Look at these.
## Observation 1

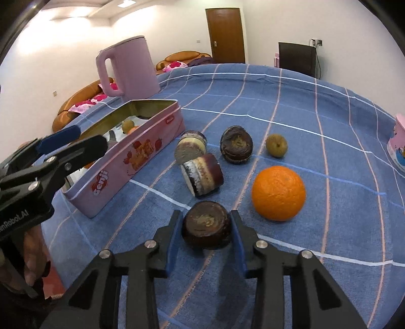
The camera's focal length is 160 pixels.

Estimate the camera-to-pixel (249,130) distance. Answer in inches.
8.4 inches
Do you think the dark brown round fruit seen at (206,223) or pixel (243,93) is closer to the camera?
The dark brown round fruit seen at (206,223)
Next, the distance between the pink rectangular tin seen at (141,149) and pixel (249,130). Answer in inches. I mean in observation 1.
5.9 inches
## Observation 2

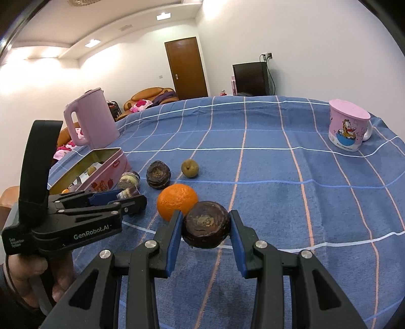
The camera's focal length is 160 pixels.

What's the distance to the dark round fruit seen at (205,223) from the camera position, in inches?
4.1 inches
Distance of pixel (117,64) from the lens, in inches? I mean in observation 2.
116.3 inches
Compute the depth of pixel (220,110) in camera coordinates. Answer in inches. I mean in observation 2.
15.2 inches
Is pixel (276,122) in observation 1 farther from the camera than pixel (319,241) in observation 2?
Yes
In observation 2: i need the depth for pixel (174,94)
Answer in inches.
129.3 inches
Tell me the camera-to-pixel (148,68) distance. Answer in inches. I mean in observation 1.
14.7 inches
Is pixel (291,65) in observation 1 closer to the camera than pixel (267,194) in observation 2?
No
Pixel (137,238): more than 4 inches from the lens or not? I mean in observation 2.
Yes
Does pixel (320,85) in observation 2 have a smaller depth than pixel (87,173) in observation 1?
No
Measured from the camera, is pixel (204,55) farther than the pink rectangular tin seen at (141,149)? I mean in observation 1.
Yes
